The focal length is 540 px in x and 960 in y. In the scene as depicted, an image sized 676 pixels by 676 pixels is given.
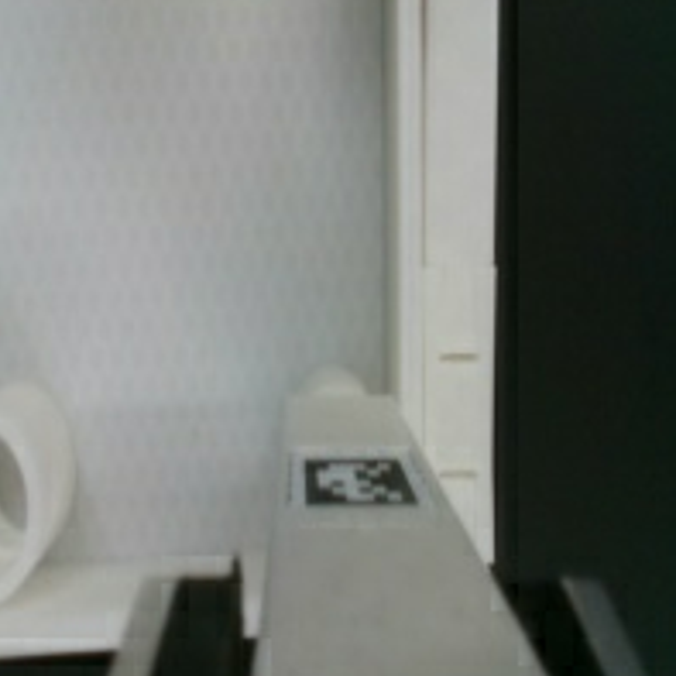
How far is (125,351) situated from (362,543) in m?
0.120

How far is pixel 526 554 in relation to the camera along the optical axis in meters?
0.199

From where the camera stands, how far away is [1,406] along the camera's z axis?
15.9 centimetres

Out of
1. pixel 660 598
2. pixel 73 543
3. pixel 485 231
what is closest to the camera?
pixel 485 231

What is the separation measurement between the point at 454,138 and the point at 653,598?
5.06 inches

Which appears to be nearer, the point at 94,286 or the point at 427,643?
the point at 427,643

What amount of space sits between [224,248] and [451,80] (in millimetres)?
79

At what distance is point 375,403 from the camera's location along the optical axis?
16.4cm

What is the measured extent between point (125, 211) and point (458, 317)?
109 mm

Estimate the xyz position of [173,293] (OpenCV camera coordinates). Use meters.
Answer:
(-0.055, -0.008, 0.181)

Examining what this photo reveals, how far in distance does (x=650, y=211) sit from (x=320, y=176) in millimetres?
117

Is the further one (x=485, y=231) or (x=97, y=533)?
(x=97, y=533)

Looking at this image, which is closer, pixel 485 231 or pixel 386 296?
pixel 485 231

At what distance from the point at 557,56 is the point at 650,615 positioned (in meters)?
0.121

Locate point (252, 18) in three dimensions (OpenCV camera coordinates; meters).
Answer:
(-0.028, -0.059, 0.177)

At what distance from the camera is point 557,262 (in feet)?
0.633

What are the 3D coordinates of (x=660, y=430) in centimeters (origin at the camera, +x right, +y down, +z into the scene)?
(11.8, 1.9, 20.0)

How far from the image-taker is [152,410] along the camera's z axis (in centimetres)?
18.3

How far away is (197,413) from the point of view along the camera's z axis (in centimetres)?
18.4

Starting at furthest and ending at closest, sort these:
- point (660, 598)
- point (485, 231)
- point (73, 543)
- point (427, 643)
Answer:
point (660, 598) > point (73, 543) > point (485, 231) > point (427, 643)

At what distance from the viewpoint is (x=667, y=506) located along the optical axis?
20.2 cm

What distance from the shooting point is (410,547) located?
0.086 meters

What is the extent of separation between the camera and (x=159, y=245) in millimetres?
180
